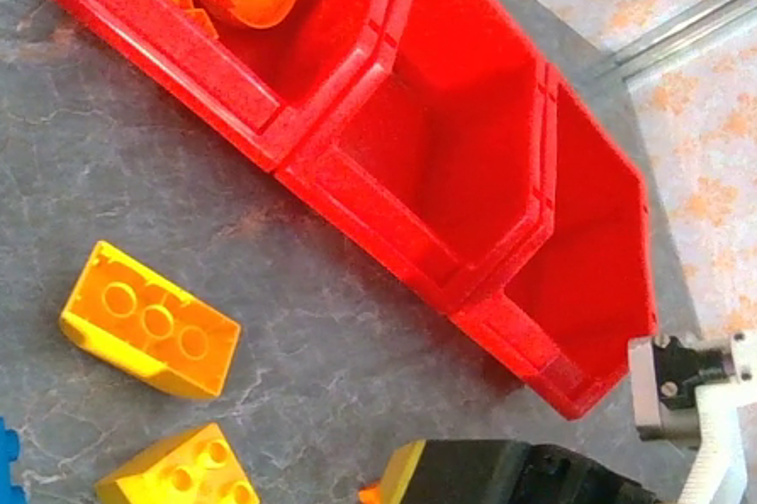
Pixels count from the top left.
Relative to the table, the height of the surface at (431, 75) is 2.2 centimetres.
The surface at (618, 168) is 7.6 centimetres above the table.
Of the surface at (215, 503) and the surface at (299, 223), the surface at (215, 503) is higher.
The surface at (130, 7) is 3.8 centimetres above the table.
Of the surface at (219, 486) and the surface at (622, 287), the surface at (219, 486) is lower.
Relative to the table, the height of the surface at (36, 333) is 0.0 centimetres.
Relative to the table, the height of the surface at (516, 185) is 7.1 centimetres.
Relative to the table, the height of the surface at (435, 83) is 2.0 centimetres.
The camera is 22.5 centimetres above the table.
